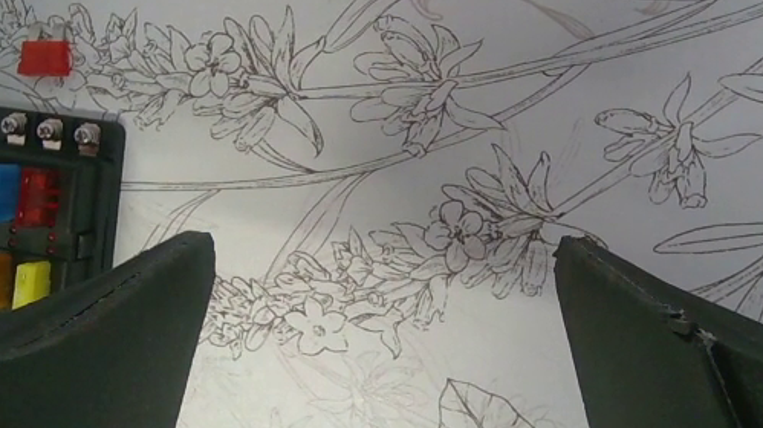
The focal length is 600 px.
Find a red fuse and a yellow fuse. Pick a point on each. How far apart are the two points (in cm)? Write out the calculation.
Red fuse: at (40, 182), depth: about 19.5 cm
Yellow fuse: at (32, 282), depth: about 19.1 cm
Offset across the image: about 3.2 cm
Depth offset = 19.5 - 19.1 = 0.4 cm
Total distance = sqrt(offset across the image^2 + depth offset^2) = sqrt(3.2^2 + 0.4^2) = 3.2 cm
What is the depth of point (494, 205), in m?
0.190
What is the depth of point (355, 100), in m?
0.198
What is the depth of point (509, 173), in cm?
18.9
